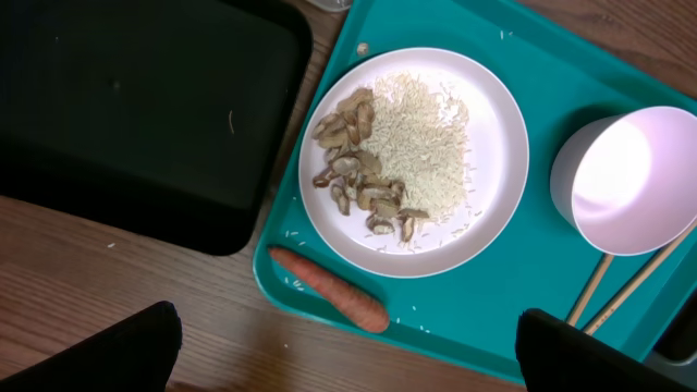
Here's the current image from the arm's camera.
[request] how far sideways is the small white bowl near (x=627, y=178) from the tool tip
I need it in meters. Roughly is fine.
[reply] right 0.25
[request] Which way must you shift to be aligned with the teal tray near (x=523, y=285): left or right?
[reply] right
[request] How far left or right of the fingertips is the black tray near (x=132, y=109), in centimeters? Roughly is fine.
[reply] left 17
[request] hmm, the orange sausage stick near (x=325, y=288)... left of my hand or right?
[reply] left
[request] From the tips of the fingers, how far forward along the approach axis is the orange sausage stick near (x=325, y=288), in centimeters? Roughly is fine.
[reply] 17
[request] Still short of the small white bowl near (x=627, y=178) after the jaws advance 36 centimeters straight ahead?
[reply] Nope
